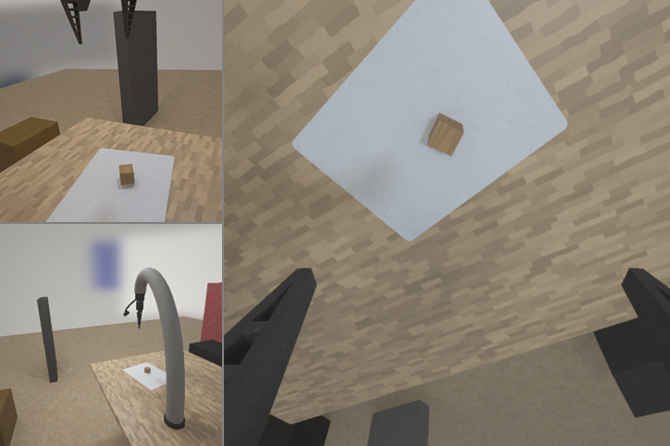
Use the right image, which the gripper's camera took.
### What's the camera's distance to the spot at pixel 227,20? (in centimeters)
34.1 cm

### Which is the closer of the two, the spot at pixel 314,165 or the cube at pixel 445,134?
the cube at pixel 445,134

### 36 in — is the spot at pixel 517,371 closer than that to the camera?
no

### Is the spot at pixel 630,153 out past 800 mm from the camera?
no

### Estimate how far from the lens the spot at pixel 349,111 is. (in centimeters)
39.6 cm

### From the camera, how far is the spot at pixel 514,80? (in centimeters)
37.6 cm

